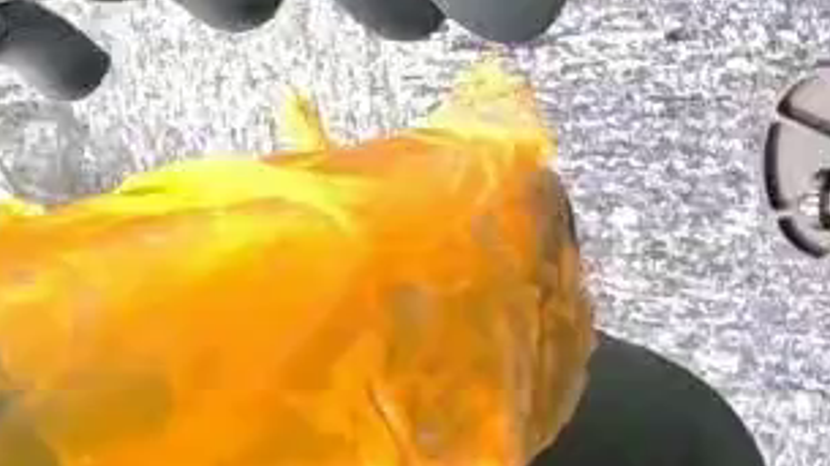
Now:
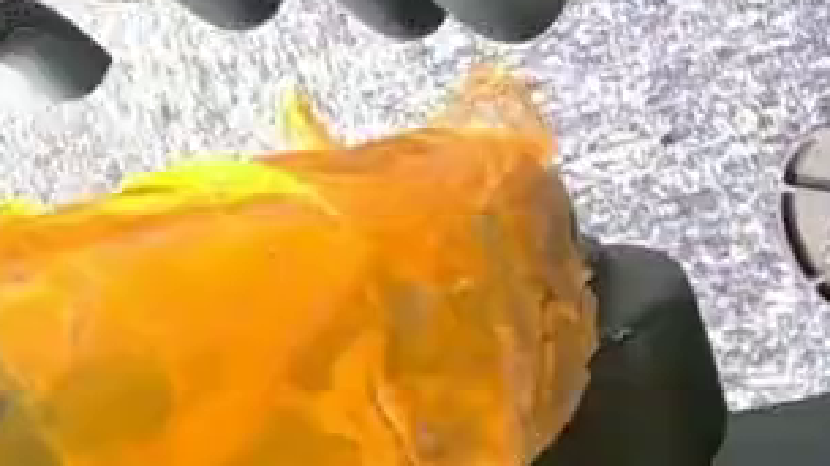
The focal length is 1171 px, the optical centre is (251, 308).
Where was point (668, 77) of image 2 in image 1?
out of view
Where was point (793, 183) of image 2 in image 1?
[785, 114]
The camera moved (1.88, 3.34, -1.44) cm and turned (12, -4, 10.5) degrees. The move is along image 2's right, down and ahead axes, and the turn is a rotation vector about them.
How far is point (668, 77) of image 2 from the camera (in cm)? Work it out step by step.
Match in image 1: out of view, so can't triangulate
Depth by eye ≈ 57.9 cm
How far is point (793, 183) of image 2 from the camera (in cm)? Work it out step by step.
Match in image 1: (785, 114)
Lens distortion: small
Corrected for the turn = (785, 114) rotated by (-12, 4, -10.5) degrees = (851, 255)
Disparity in y = 255 − 183 = 72 px
Pixels from centre = 255 − 308 = -53 px
Depth = (focal length × move down − pixels from centre × move ahead) ÷ disparity = (1171 × 3.34 − (-53) × (-1.44)) ÷ 72 = (3911.14 − 76.32) ÷ 72 = 3834.82 ÷ 72 = 53.3 cm
